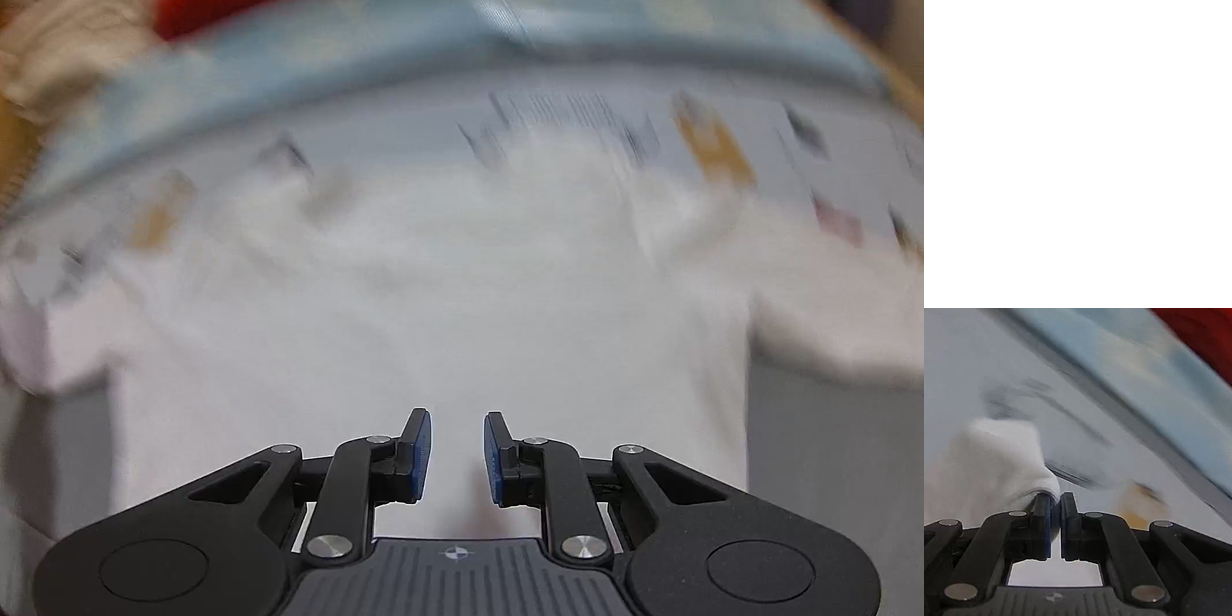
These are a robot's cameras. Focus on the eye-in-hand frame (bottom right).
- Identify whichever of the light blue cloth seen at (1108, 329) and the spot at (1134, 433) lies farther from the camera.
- The light blue cloth seen at (1108, 329).
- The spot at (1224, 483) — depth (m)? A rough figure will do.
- Roughly 0.54 m.
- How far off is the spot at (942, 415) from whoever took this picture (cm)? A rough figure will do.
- Roughly 32 cm.
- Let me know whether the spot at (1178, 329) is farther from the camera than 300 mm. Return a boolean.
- True
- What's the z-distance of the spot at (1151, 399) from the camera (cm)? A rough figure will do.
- Roughly 53 cm.
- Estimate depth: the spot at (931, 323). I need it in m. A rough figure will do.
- Roughly 0.38 m.
